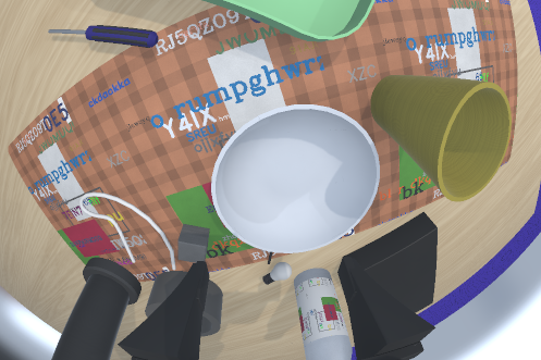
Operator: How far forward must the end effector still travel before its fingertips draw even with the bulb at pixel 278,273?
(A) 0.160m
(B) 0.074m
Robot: B
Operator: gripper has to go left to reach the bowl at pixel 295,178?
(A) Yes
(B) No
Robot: B
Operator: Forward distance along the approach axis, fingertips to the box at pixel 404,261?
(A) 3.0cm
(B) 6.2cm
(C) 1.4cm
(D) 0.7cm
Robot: B
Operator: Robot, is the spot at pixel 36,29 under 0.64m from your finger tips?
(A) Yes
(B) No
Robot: A
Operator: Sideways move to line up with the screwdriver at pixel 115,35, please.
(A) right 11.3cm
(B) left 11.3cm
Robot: B
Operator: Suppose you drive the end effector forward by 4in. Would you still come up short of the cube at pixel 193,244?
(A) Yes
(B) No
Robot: B
